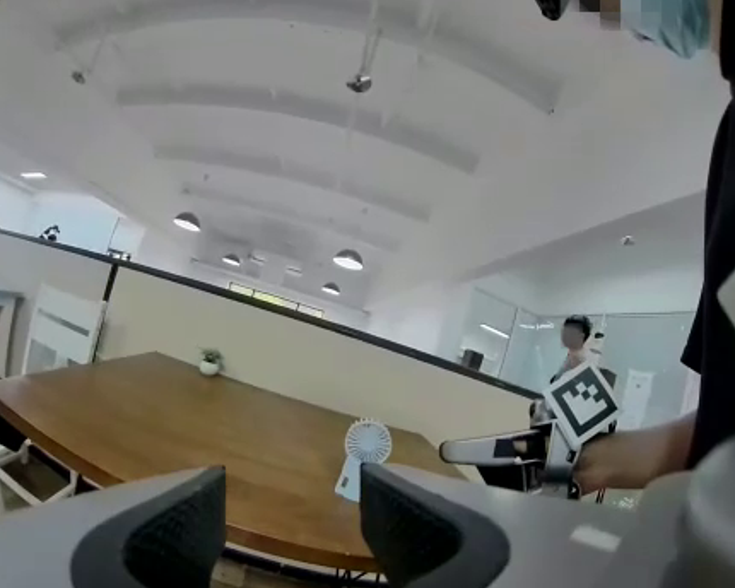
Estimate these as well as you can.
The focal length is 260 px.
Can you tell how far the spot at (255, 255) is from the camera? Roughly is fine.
600 cm
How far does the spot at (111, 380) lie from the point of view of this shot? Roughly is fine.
35 cm
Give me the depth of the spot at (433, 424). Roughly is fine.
88 cm
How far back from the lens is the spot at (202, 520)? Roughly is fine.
6 cm
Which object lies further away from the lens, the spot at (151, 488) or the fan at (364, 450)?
The fan at (364, 450)
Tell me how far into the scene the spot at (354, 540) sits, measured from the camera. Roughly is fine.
24 cm
